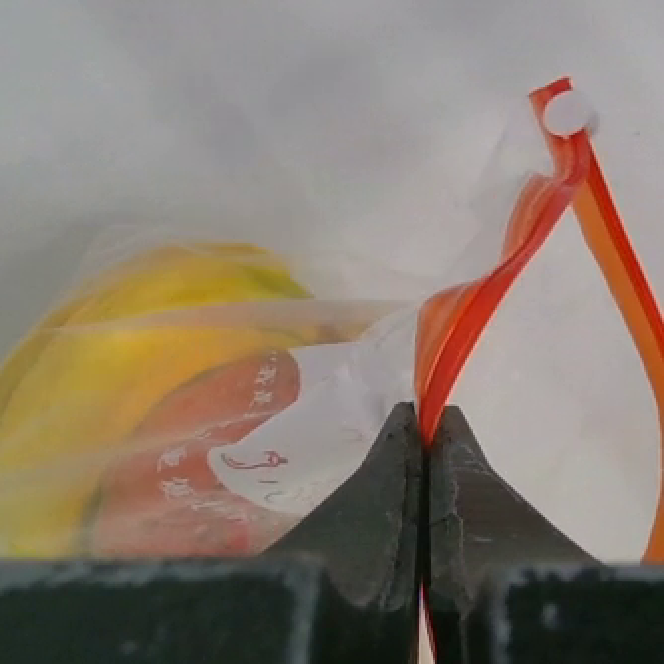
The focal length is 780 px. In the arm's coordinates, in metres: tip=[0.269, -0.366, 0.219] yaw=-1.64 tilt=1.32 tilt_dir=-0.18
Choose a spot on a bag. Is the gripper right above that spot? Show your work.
Bag: at (209, 380)
Going straight down, the gripper lands at: (246, 558)
Gap right in the picture ~ -0.028 m
Gap up in the picture ~ 0.056 m
Picture right, in the arm's axes = (cos(yaw), sin(yaw)) = (cos(-1.64), sin(-1.64)) = (-0.069, -0.998)
Picture up, in the arm's axes = (-sin(yaw), cos(yaw)) = (0.998, -0.069)
Move = gap right * picture right + gap up * picture up = -0.028 * (-0.069, -0.998) + 0.056 * (0.998, -0.069) = (0.058, 0.024) m
New position = tip + move = (0.269, -0.366) + (0.058, 0.024) = (0.327, -0.342) m
Length of the move = sqrt(0.058**2 + 0.024**2) = 0.063 m
Lined up (within 0.02 m)? 0.063 >= 0.02, so no
